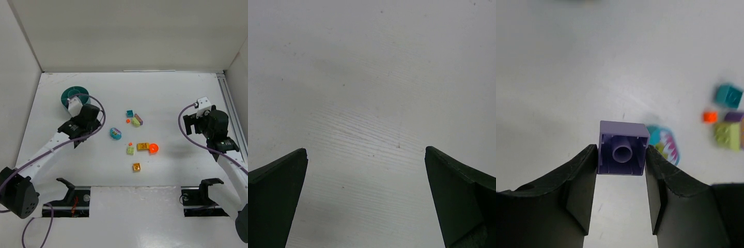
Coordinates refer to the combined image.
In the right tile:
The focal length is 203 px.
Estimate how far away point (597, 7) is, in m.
0.25
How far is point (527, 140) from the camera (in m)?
0.24
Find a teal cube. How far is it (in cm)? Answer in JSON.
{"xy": [728, 95], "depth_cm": 31.0}
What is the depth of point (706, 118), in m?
0.32
